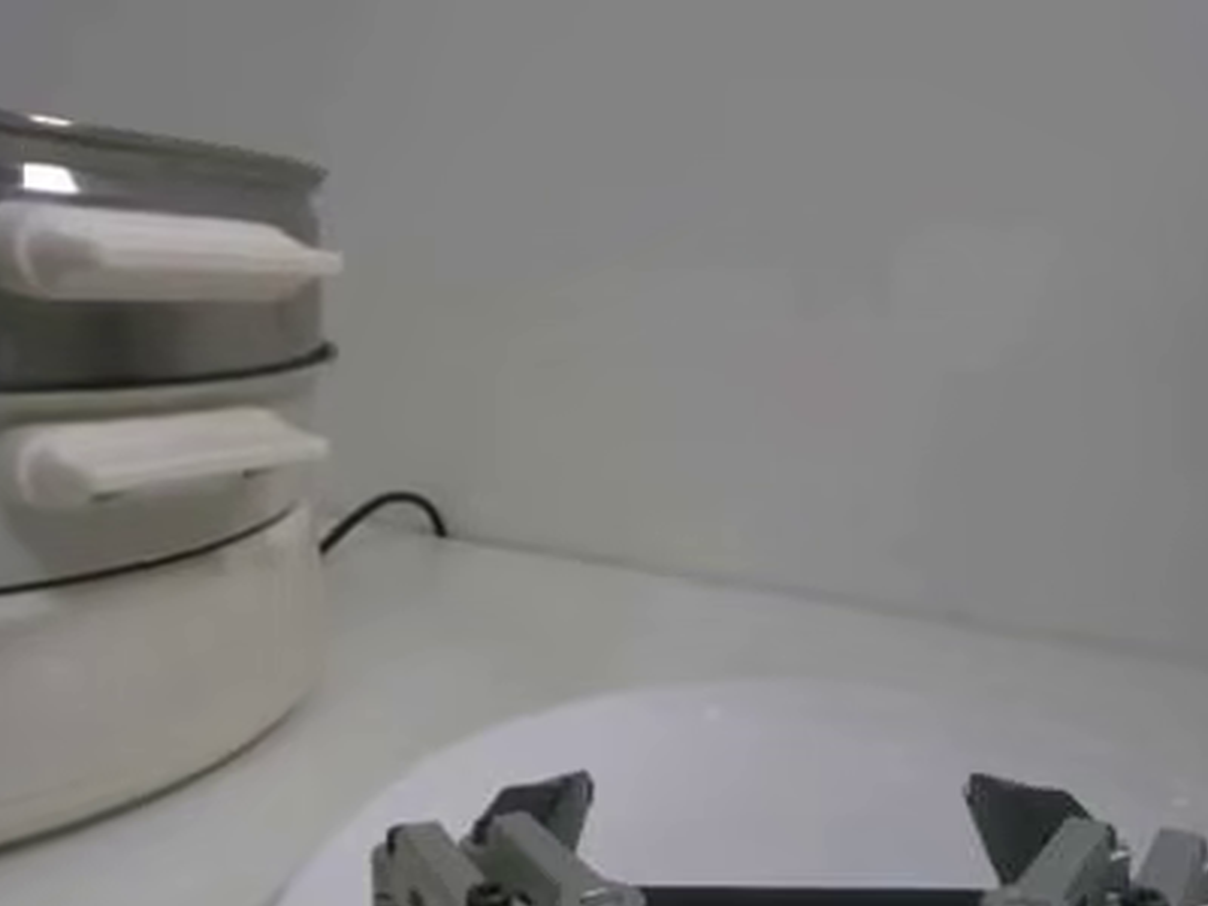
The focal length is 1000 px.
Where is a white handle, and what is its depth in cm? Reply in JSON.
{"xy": [64, 252], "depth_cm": 25.0}
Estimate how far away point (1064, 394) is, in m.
0.544
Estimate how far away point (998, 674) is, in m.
0.522
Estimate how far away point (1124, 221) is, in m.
0.512
